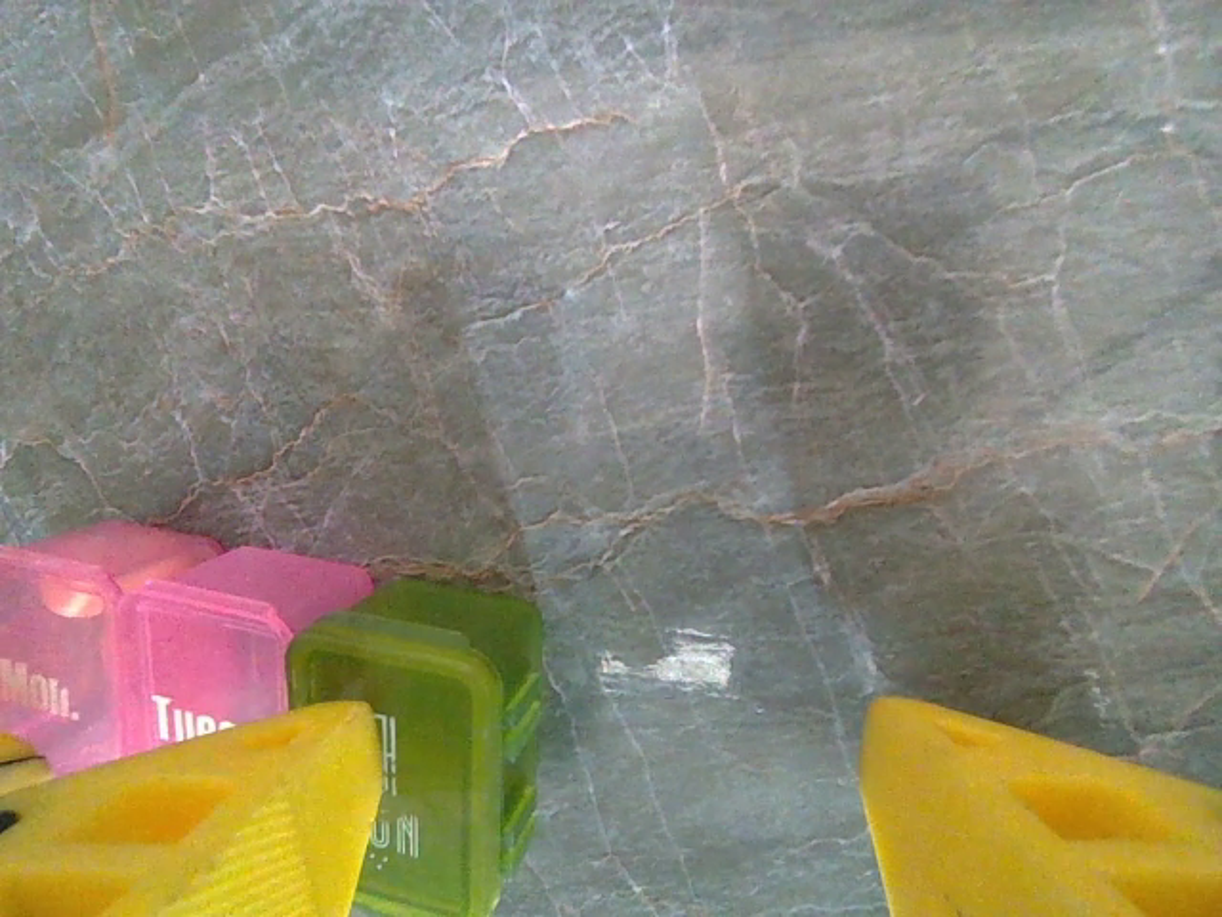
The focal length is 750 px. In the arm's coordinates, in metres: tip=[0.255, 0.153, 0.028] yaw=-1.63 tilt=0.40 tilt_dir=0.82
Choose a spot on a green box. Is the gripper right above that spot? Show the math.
Green box: at (411, 755)
Spot straight below the gripper: (654, 676)
Error right in the image ≈ -0.024 m
Error up in the image ≈ -0.001 m
Image right, in the arm's axes = (cos(yaw), sin(yaw)) = (cos(-1.63), sin(-1.63)) = (-0.059, -0.998)
Image up, in the arm's axes = (-sin(yaw), cos(yaw)) = (0.998, -0.059)
Move = error right · image right + error up · image up = -0.024 · (-0.059, -0.998) + (-0.001) · (0.998, -0.059) = (0.000, 0.024) m
Goal = tip + move = (0.255, 0.153) + (0.000, 0.024) = (0.255, 0.177) m
Distance to move = √(0.000² + 0.024²) = 0.024 m
Lined up (within 0.02 m)? 0.024 ≥ 0.02, so no
